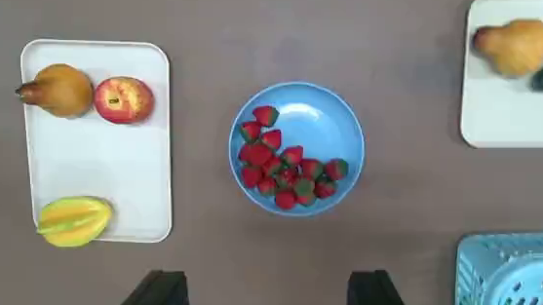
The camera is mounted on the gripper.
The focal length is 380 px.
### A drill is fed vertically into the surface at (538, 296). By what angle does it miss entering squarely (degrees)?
0°

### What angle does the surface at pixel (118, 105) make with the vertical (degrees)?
87°

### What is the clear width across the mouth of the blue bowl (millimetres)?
189 mm

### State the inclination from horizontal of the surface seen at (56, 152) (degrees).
0°

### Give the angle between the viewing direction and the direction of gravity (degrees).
10°

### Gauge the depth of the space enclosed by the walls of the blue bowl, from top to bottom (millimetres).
21 mm

